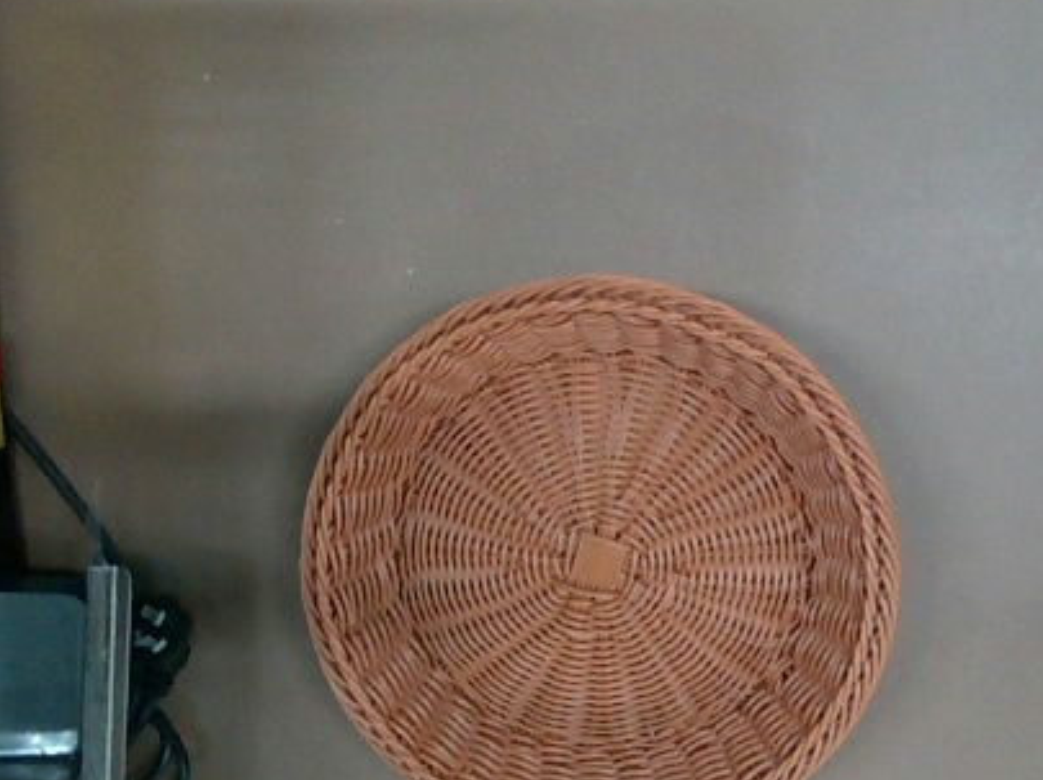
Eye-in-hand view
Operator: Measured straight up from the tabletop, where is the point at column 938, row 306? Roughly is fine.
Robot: 0 centimetres
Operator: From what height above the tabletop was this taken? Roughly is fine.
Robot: 52 centimetres
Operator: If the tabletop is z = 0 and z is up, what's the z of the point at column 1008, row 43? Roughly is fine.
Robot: 0 centimetres
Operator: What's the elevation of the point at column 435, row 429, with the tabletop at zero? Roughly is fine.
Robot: 2 centimetres
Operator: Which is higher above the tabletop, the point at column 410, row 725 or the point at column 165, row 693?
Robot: the point at column 410, row 725
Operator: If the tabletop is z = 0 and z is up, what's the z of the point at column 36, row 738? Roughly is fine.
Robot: 7 centimetres
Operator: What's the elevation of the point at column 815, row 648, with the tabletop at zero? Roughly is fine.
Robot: 3 centimetres
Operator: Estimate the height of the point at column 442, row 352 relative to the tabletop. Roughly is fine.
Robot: 5 centimetres
